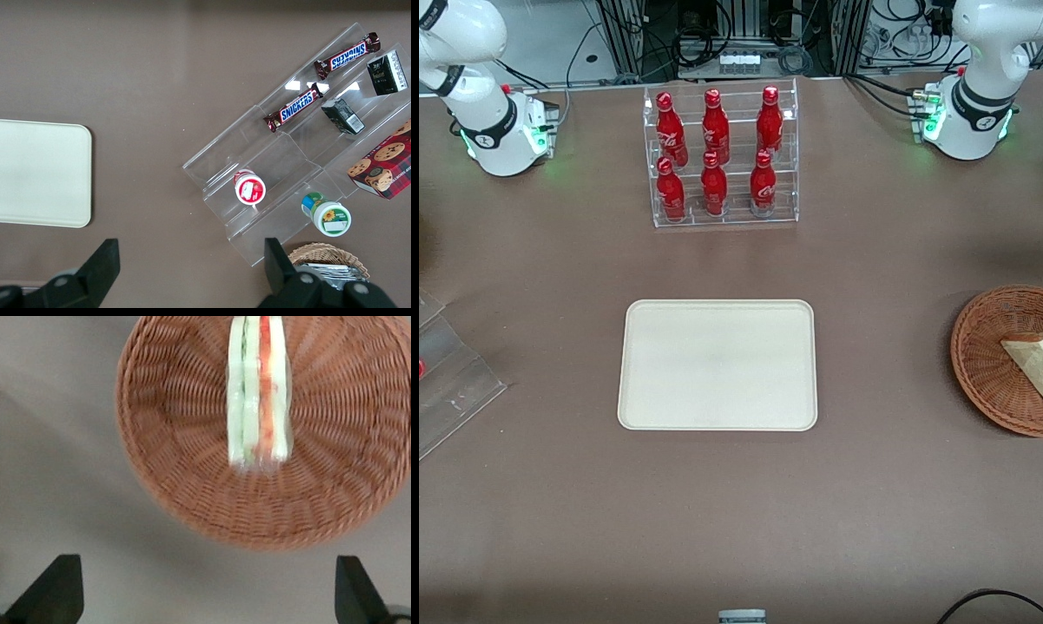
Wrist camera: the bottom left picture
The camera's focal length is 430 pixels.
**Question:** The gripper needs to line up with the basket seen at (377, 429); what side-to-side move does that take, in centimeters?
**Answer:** 14.9 right

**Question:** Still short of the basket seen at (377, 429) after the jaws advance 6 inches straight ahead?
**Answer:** yes

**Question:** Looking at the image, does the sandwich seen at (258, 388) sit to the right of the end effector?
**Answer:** yes

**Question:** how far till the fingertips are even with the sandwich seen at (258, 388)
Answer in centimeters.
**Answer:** 20.6

